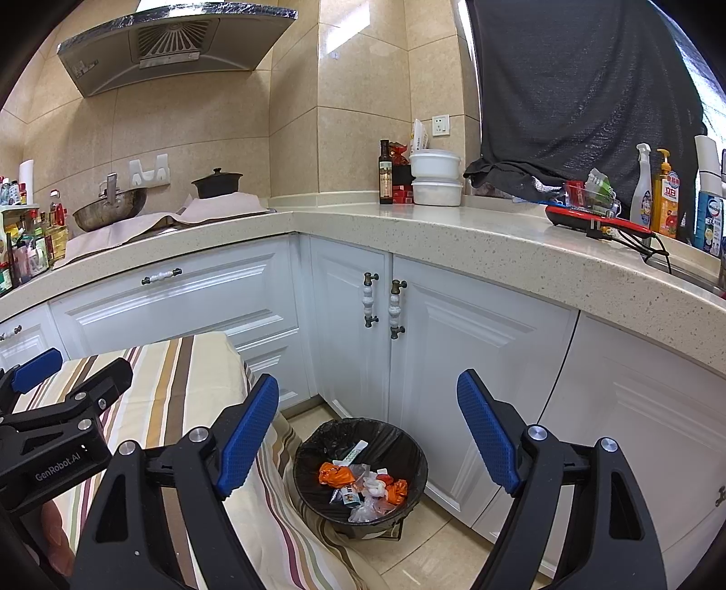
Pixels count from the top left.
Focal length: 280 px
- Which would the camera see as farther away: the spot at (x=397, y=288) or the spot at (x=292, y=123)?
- the spot at (x=292, y=123)
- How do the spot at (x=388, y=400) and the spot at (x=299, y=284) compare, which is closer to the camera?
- the spot at (x=388, y=400)
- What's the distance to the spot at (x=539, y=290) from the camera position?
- about 28.2 centimeters
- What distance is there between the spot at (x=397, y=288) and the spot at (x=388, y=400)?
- about 31.1 centimeters
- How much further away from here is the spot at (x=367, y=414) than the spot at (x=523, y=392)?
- about 41.3 centimeters
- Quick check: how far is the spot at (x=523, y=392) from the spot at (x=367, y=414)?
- about 50.8 centimeters
